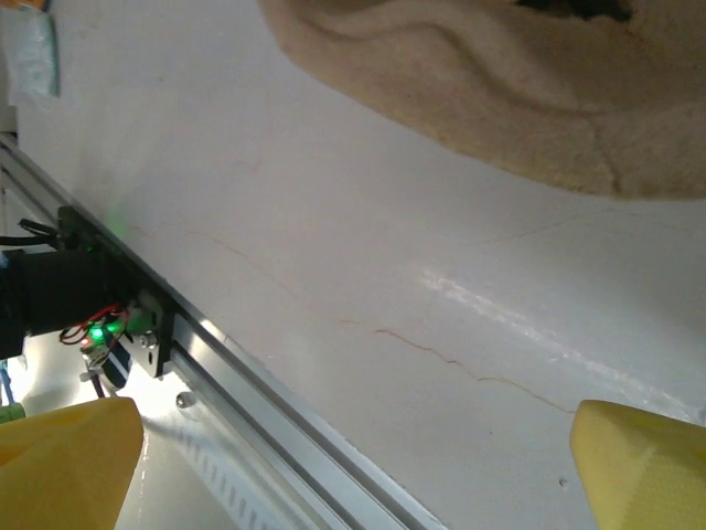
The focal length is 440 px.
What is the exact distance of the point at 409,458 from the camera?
189 mm

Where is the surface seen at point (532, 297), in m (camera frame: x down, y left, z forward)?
(0.011, -0.061, 0.145)

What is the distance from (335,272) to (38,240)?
0.33 meters

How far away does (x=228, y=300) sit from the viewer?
26.0 centimetres

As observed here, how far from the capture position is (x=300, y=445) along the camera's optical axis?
236 millimetres

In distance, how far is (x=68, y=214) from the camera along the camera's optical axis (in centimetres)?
39.2

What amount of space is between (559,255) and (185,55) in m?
0.23

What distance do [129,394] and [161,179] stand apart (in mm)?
207

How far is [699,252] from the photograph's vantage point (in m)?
0.12

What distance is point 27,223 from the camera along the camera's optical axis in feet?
1.27

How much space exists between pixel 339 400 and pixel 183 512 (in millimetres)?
228

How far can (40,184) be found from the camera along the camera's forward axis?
457 mm

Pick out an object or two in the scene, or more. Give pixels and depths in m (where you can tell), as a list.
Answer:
- pulp cup carrier (496,88)
- metal rail (221,364): 0.277 m

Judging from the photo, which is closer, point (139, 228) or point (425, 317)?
point (425, 317)

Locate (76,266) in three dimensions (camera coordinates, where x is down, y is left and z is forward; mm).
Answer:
(1, 208, 326)

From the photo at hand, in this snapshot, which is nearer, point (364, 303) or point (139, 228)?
point (364, 303)

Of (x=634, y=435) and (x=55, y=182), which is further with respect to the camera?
(x=55, y=182)

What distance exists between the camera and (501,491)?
0.534ft
